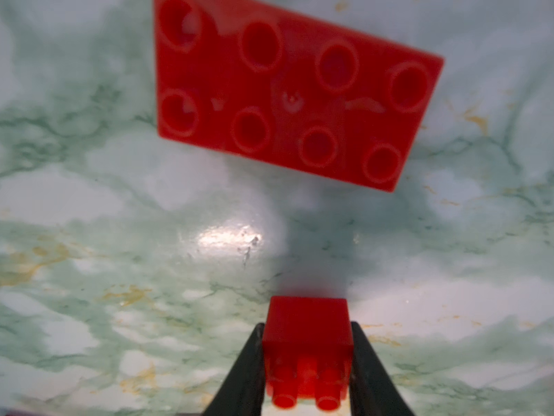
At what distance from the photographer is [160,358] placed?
0.428 ft

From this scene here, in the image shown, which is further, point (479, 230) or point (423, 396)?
point (423, 396)

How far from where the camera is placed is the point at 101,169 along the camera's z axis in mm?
88

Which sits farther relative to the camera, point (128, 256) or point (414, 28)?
point (128, 256)

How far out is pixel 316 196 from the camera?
3.34 inches

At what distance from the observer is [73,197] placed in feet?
0.31

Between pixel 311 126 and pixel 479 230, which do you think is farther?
pixel 479 230

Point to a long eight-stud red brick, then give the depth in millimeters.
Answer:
(289, 89), 53 millimeters

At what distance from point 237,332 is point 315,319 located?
0.05 metres

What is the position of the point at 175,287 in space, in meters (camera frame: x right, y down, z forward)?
(-0.045, 0.033, 0.109)

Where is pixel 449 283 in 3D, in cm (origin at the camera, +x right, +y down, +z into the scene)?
(7.6, 3.1, 9.6)

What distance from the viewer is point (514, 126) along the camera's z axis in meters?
0.07

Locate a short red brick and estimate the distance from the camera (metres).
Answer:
(308, 335), 0.080 metres

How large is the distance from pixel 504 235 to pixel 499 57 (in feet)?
0.20

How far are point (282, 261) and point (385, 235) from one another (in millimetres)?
43

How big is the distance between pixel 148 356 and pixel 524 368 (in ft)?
0.66

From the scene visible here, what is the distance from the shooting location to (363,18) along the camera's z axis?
6.2cm

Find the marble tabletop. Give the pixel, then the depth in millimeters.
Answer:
[97, 216], 97 millimeters

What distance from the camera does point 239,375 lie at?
0.07 meters

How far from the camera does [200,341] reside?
0.12 m
